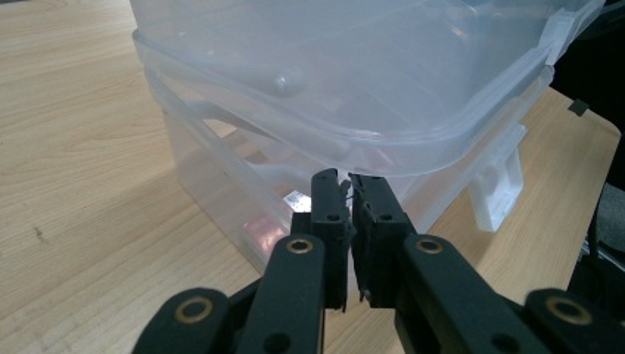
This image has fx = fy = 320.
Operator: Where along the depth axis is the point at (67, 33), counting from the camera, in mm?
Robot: 341 mm or so.
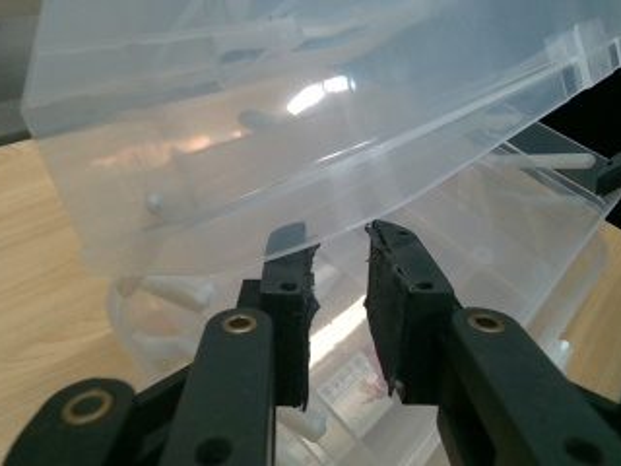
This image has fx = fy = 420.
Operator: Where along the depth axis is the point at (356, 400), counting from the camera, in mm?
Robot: 289 mm or so.
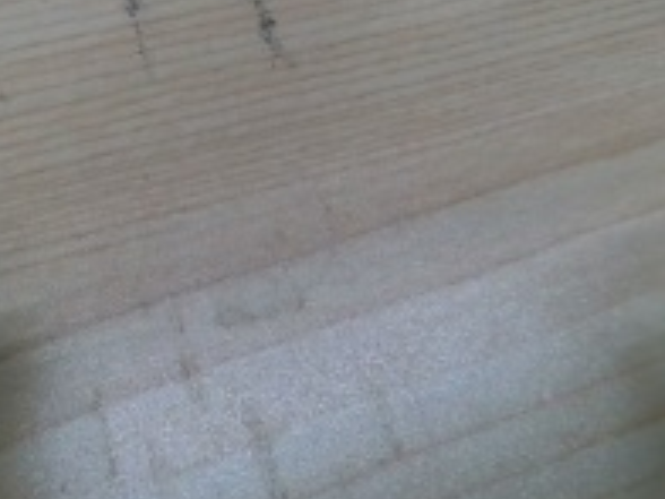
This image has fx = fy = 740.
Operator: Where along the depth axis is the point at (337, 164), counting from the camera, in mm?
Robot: 114 mm or so.
